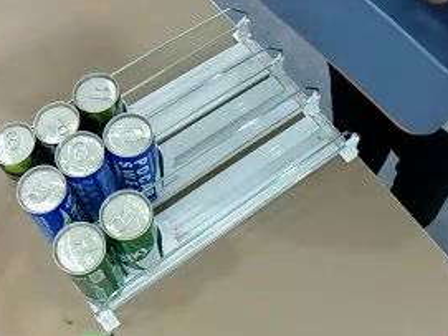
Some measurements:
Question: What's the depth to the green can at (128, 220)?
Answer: 55.5 centimeters.

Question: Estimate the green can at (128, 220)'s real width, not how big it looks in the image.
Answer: 4.6 centimeters.

